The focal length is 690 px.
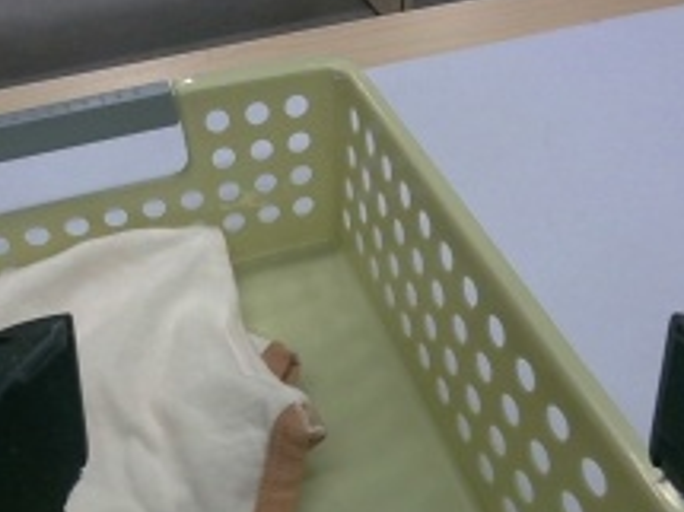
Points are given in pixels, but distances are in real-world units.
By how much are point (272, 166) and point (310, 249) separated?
4.4 centimetres

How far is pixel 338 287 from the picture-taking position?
0.941 feet

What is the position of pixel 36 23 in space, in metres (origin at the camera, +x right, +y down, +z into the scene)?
(-0.847, -0.642, 1.912)

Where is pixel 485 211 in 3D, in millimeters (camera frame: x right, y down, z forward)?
(66, -20, 325)

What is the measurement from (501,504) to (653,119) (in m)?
0.26

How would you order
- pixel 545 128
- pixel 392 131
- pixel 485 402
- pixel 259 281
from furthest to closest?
pixel 545 128
pixel 259 281
pixel 392 131
pixel 485 402

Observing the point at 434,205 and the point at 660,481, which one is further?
the point at 434,205

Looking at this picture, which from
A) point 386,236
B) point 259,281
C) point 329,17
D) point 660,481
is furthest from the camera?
point 329,17

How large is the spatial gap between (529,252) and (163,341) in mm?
162

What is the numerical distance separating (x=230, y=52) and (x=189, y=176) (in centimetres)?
23.7

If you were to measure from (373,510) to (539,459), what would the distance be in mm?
65

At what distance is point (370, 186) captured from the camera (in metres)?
0.25

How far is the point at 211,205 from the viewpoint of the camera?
10.87 inches

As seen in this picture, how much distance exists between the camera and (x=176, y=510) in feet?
0.66

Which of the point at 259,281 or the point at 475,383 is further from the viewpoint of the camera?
the point at 259,281

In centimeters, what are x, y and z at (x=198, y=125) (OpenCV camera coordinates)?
(-5.3, -4.8, 25.4)

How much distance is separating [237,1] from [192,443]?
6.436 feet

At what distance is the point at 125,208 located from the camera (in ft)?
0.87

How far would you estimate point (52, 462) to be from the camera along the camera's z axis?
0.274 feet

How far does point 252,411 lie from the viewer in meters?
0.22

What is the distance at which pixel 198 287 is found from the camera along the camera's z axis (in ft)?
0.85

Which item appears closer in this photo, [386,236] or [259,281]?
[386,236]

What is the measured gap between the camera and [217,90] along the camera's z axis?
0.25 m
